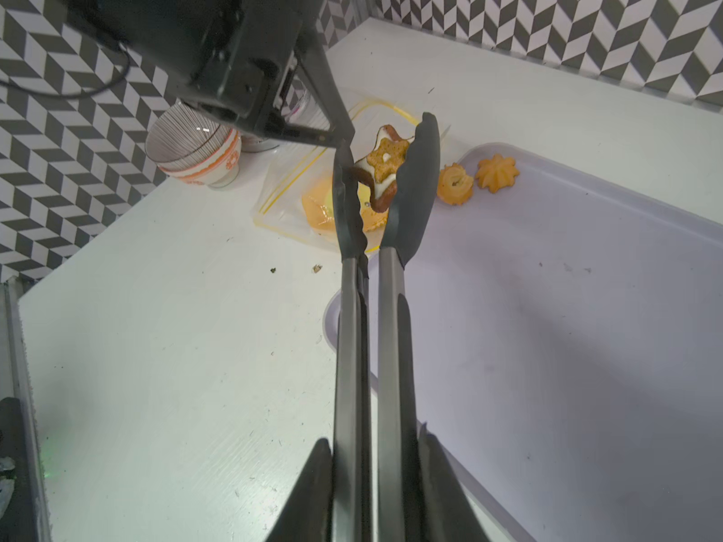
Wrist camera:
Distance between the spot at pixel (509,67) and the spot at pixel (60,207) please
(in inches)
26.6 in
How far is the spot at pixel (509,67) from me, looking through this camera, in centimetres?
43.8 cm
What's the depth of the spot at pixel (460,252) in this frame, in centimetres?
29.9 cm
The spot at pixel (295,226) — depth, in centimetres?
36.3 cm
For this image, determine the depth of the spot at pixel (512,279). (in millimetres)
276 mm
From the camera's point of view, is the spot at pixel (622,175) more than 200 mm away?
Yes
